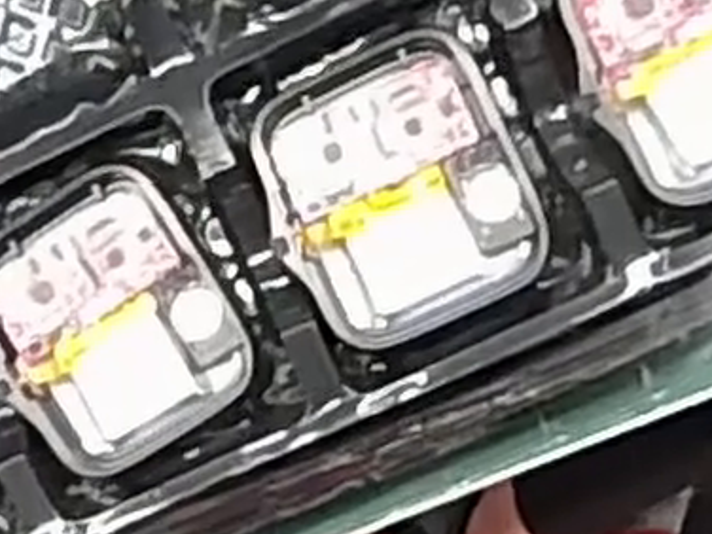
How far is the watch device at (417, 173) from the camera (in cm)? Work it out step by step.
Endpoints: (338, 81), (454, 322)
Physical size ≈ 4.1 cm
Apparent size = √((454 - 338)² + (322 - 81)²) = 267 px
Focal length ≈ 1400 px
Depth = focal length · physical size / apparent size = 1400 · 4.1 / 267 = 21.5 cm
